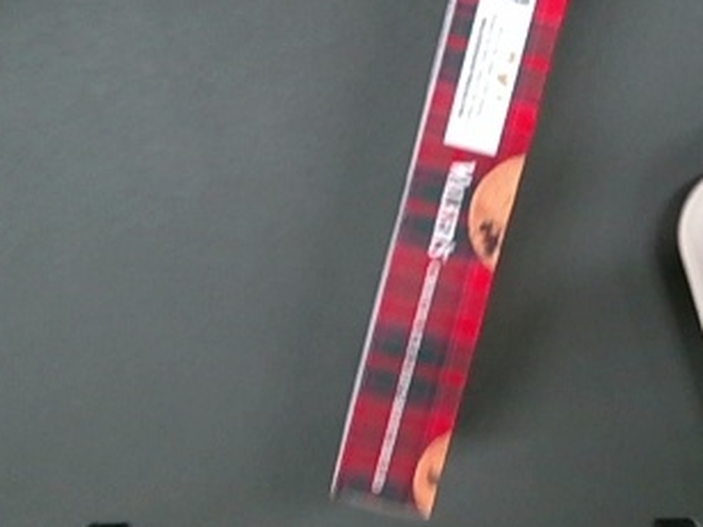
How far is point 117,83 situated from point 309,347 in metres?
0.150

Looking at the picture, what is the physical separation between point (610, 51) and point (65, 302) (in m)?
0.280

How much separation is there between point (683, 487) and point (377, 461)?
18.3 cm

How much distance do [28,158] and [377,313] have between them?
19.0 cm

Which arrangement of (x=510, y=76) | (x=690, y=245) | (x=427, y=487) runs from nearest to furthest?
1. (x=510, y=76)
2. (x=427, y=487)
3. (x=690, y=245)

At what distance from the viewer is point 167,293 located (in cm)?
42.9

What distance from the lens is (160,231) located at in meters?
0.423

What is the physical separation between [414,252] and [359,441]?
0.254 feet

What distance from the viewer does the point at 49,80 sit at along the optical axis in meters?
0.412

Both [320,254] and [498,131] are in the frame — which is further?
[320,254]

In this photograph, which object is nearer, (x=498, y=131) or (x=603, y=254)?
(x=498, y=131)

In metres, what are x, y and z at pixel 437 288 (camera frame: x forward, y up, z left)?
(0.331, -0.009, -0.033)

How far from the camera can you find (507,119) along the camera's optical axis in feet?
1.040

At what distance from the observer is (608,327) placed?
0.420 m

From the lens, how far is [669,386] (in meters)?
0.424

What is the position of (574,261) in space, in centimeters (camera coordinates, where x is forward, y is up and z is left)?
(41.4, 0.1, -10.7)

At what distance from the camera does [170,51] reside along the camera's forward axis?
1.332ft

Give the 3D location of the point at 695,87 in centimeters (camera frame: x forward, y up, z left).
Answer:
(39.5, 8.2, -16.0)

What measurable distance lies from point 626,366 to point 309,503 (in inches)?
6.72

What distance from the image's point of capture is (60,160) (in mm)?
419

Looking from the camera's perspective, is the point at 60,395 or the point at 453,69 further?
the point at 60,395

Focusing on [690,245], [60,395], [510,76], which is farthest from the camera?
[60,395]

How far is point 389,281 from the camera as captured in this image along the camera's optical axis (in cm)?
33.2
